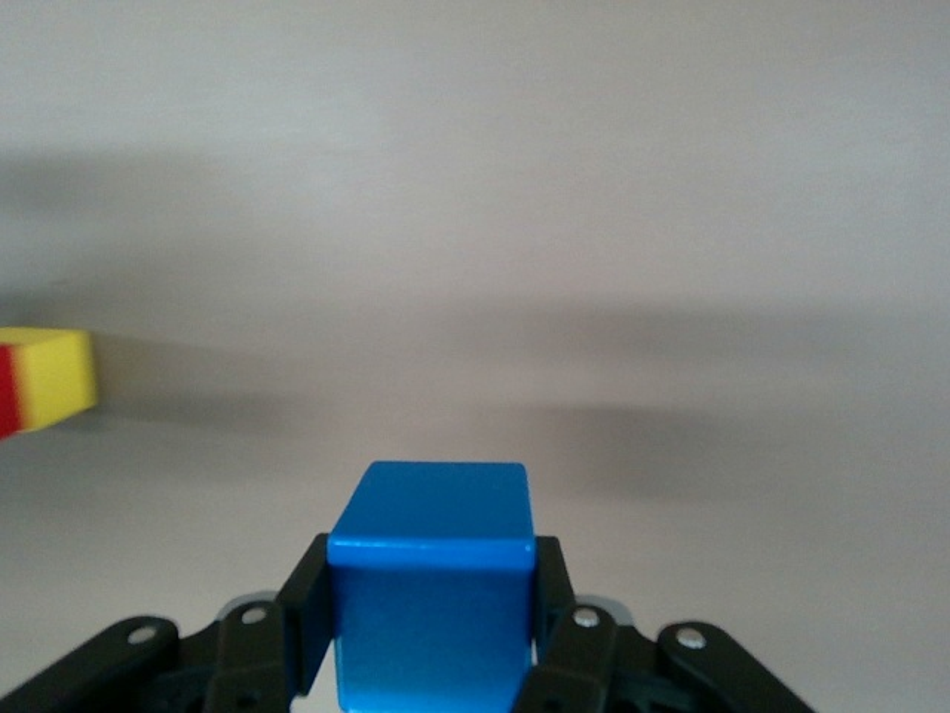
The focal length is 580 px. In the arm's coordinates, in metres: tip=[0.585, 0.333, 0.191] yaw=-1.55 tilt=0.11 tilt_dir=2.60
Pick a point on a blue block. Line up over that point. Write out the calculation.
Blue block: at (432, 581)
Going straight down, the gripper lands at: (440, 568)
Offset right in the image: about 0.001 m
Offset up in the image: about 0.012 m (measured parallel to the ground, though from here the point appears below the landing spot)
Image right, in the arm's axes = (cos(yaw), sin(yaw)) = (cos(-1.55), sin(-1.55)) = (0.021, -1.000)
Image up, in the arm's axes = (-sin(yaw), cos(yaw)) = (1.000, 0.021)
Move = offset right * image right + offset up * image up = 0.001 * (0.021, -1.000) + 0.012 * (1.000, 0.021) = (0.012, -0.001) m
New position = tip + move = (0.585, 0.333) + (0.012, -0.001) = (0.597, 0.332) m
Length of the move = sqrt(0.012^2 + (-0.001)^2) = 0.012 m
Lined up to begin with (within 0.02 m)? 0.012 < 0.02, so yes
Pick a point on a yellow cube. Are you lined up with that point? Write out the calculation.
Yellow cube: at (58, 379)
Going straight down, the gripper lands at: (440, 568)
Offset right in the image: about -0.244 m
Offset up in the image: about 0.015 m
Image right, in the arm's axes = (cos(yaw), sin(yaw)) = (cos(-1.55), sin(-1.55)) = (0.021, -1.000)
Image up, in the arm's axes = (-sin(yaw), cos(yaw)) = (1.000, 0.021)
Move = offset right * image right + offset up * image up = -0.244 * (0.021, -1.000) + 0.015 * (1.000, 0.021) = (0.010, 0.244) m
New position = tip + move = (0.585, 0.333) + (0.010, 0.244) = (0.595, 0.577) m
Length of the move = sqrt(0.010^2 + 0.244^2) = 0.244 m
Lined up (within 0.02 m)? 0.244 >= 0.02, so no
